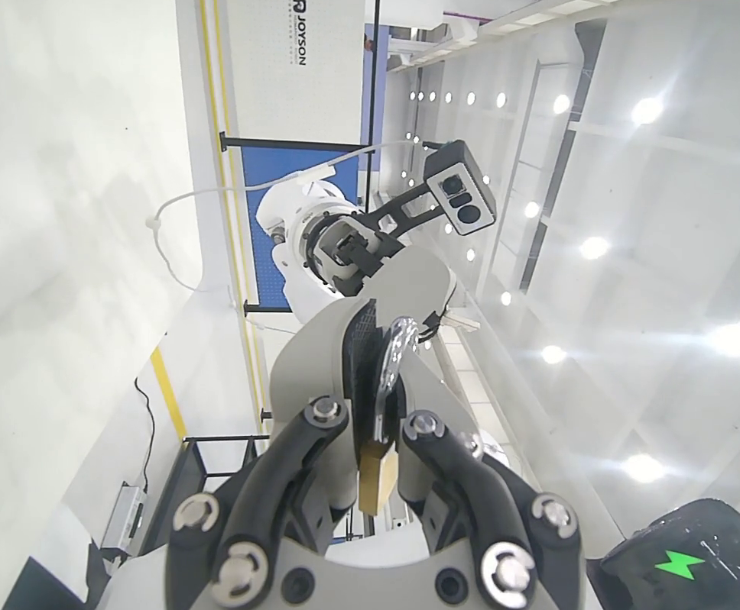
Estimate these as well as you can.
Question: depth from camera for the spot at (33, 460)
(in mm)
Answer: Close to 264 mm.

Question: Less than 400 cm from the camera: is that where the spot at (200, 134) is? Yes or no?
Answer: yes

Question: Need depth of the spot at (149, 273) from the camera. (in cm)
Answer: Roughly 46.0 cm.

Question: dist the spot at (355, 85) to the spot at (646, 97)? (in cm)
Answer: 317.8 cm or so.

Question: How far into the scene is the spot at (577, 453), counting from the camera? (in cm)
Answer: I'd say 438.9 cm.

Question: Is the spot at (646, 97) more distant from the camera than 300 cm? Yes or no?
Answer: yes

